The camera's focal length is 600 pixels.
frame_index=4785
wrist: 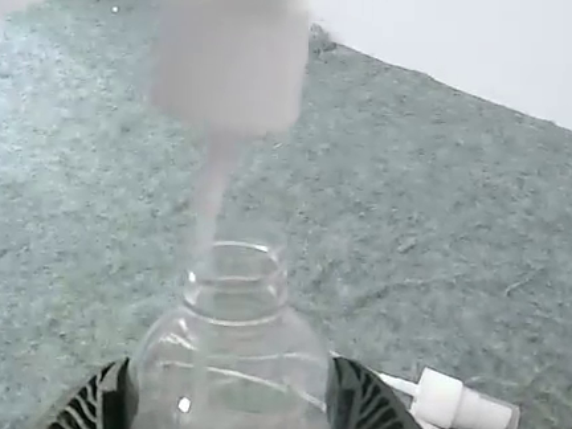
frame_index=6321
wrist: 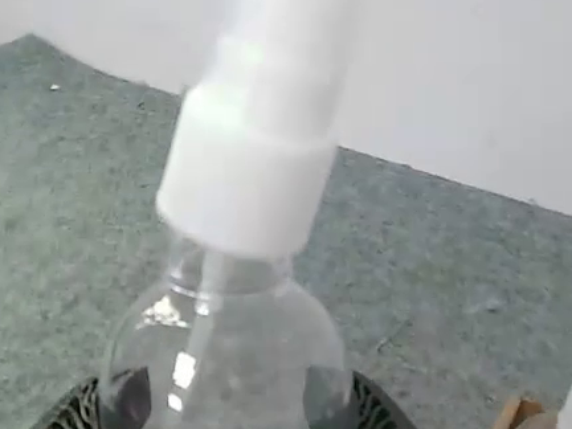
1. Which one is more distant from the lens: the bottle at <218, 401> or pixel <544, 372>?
The farther one is pixel <544, 372>.
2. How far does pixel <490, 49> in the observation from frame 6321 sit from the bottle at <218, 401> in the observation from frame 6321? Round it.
About 0.46 m.
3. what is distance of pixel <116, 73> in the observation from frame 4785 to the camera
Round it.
Pixel <116, 73> in the observation from frame 4785 sits about 0.44 m away.
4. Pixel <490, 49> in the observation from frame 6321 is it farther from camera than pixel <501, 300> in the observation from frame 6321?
Yes.
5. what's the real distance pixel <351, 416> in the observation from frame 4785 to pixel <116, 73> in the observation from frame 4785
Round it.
Close to 0.39 m.
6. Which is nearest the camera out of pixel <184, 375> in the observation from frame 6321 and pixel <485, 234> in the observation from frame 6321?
Pixel <184, 375> in the observation from frame 6321 is closer.
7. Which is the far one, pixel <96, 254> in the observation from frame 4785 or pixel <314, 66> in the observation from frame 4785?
Pixel <314, 66> in the observation from frame 4785 is more distant.
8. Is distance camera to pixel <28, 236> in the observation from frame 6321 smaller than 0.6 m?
Yes.
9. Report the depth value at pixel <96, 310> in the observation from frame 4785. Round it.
Around 0.29 m.
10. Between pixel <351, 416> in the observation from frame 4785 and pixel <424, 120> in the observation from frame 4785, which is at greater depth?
Pixel <424, 120> in the observation from frame 4785 is more distant.
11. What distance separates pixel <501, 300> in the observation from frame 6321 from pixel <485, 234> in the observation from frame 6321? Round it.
Close to 0.06 m.
